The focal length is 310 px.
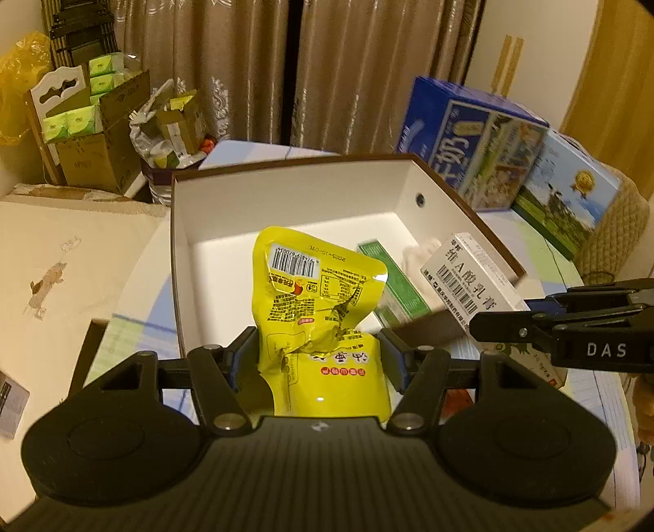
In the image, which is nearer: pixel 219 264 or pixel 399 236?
pixel 219 264

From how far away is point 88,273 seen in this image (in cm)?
66.4

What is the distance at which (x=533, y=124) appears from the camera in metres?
0.414

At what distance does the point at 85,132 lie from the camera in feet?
2.343

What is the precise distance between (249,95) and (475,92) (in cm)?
123.9

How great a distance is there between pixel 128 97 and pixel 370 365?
122.7 centimetres

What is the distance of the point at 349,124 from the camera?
56.79 inches

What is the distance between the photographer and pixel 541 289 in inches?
17.25

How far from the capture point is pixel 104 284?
0.652 m

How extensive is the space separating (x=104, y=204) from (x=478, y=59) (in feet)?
5.199

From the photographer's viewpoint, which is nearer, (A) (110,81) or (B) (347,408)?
(B) (347,408)

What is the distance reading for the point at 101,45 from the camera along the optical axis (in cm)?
105.2

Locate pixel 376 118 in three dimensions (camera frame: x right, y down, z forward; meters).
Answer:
(0.288, -0.718, 1.425)

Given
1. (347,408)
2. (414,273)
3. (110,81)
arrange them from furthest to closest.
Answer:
1. (110,81)
2. (414,273)
3. (347,408)

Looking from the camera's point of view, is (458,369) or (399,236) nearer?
(458,369)

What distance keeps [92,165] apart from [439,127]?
1.104 meters

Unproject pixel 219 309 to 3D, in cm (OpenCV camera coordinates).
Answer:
(-11.9, 5.9, 34.5)

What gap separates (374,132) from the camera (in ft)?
4.856

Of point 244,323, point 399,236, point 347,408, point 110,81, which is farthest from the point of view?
point 110,81

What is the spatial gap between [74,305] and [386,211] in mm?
774

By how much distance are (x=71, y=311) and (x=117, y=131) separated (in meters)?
0.649

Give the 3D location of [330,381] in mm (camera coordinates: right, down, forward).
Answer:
(5, 51, 122)

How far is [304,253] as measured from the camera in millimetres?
168
